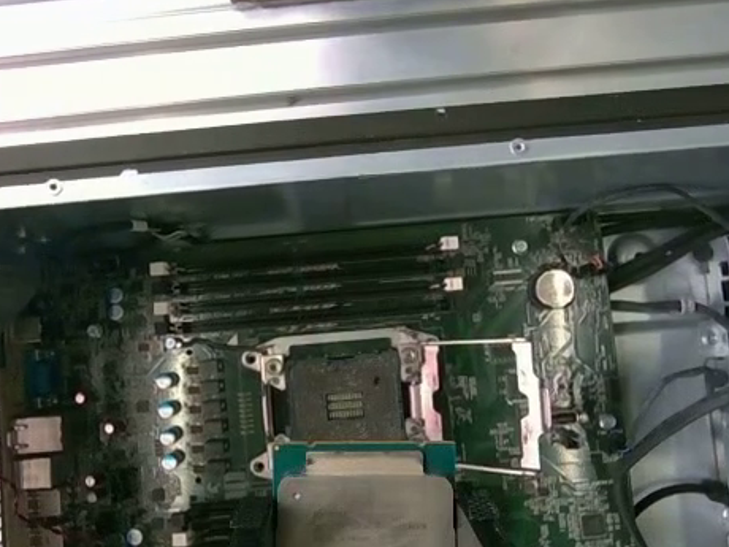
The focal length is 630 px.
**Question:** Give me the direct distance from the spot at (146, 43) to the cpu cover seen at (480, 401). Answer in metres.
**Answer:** 0.279 metres.

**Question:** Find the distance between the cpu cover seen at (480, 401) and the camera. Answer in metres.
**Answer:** 0.329 metres.

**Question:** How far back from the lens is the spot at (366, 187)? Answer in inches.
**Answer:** 9.7 inches.

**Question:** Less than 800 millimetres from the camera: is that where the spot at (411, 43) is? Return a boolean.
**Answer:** True

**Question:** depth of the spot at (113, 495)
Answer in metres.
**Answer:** 0.312 metres.

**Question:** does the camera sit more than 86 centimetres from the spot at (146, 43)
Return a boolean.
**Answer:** False

